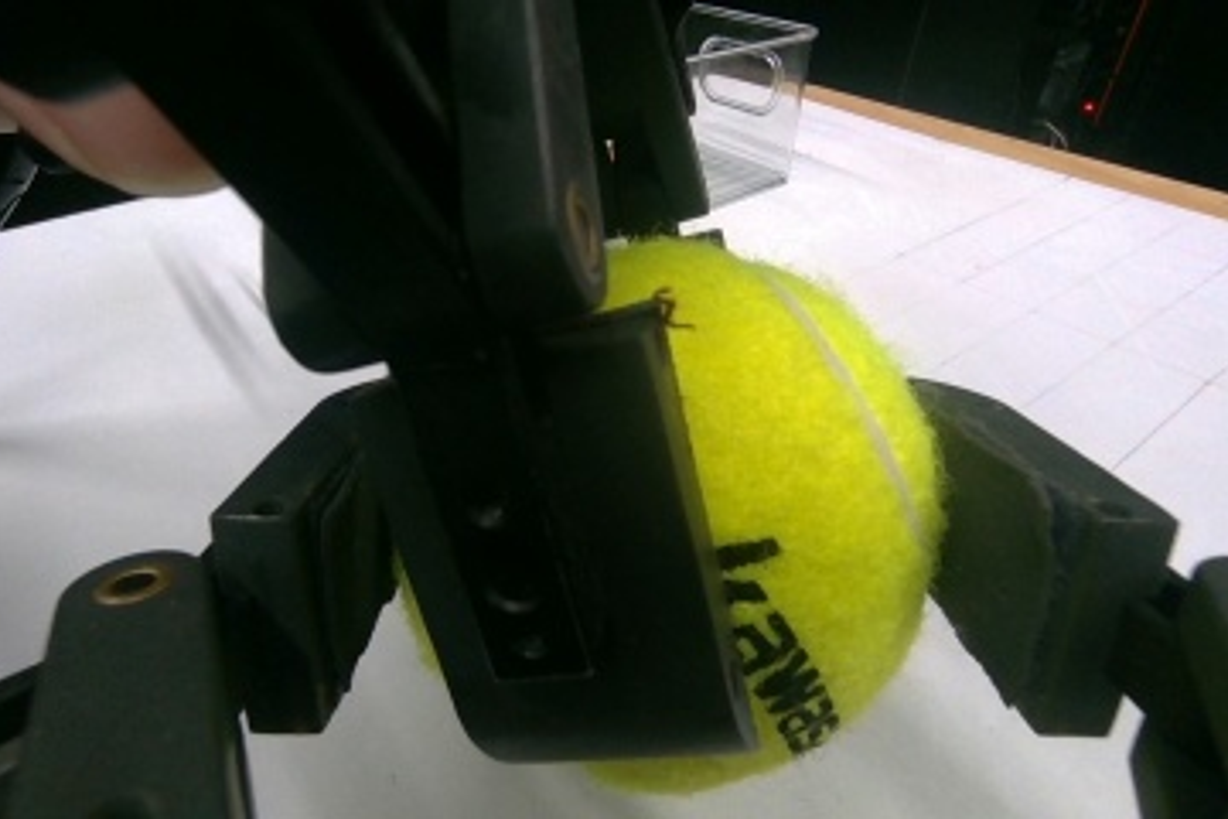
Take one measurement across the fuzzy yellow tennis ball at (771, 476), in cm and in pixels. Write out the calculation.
Actual size ≈ 4.5 cm
Opposite edges: (761, 770), (779, 272)
Apparent size = √((779 - 761)² + (770 - 272)²) = 498 px
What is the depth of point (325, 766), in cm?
14.9
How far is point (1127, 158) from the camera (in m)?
1.607
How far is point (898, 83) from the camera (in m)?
1.290
